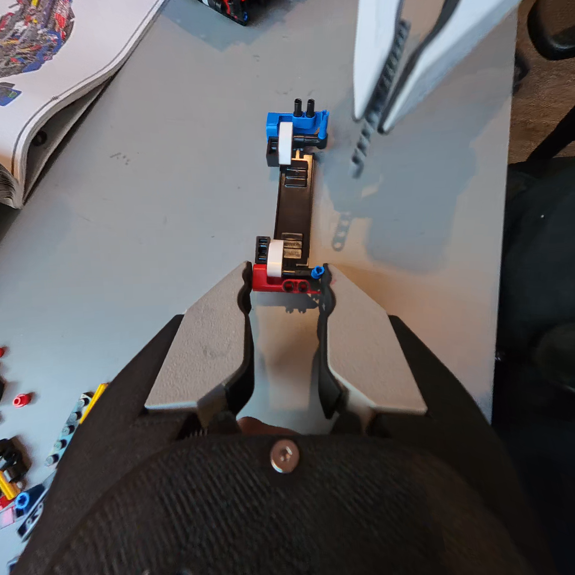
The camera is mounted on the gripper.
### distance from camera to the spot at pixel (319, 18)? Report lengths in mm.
210 millimetres.

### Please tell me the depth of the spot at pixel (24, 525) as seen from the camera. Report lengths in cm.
12.5 centimetres.

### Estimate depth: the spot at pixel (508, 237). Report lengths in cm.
15.7 centimetres.

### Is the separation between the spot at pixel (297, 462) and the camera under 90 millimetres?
Yes.

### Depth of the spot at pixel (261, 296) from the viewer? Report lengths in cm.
15.5 centimetres.

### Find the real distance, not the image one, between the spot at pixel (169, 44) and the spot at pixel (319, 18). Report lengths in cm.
13.4 centimetres.

